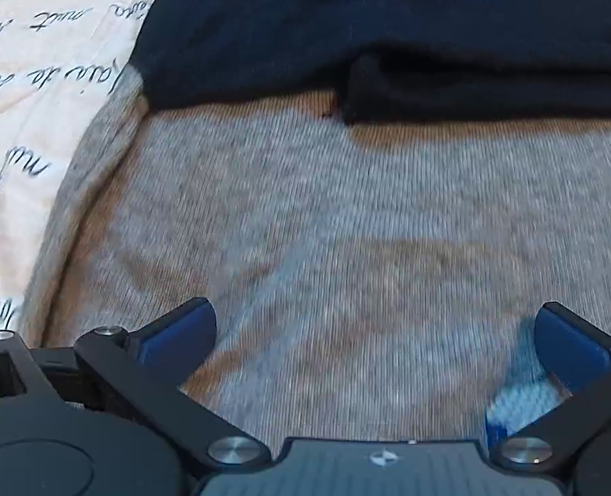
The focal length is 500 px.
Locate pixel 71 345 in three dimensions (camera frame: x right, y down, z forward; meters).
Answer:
(-0.073, 0.031, 0.141)

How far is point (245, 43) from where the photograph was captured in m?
0.210

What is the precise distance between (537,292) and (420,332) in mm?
40

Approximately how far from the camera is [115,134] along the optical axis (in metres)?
0.185

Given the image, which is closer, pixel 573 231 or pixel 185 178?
pixel 573 231

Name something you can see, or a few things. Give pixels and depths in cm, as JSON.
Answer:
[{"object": "bed", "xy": [21, 23], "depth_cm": 27.2}]

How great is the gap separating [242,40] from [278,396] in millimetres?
157

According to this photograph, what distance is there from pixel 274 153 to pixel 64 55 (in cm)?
15.6

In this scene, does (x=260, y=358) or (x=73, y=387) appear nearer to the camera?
(x=73, y=387)

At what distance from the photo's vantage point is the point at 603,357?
0.091 metres

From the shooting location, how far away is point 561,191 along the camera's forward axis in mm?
166

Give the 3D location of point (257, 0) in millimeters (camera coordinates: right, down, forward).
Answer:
(-29, -130, 242)

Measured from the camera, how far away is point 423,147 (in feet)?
0.597

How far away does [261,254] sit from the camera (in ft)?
0.515

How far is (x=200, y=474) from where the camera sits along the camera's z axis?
0.212ft

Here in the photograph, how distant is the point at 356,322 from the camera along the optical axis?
0.142 meters

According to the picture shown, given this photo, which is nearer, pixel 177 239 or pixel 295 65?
pixel 177 239

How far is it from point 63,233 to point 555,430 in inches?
6.19
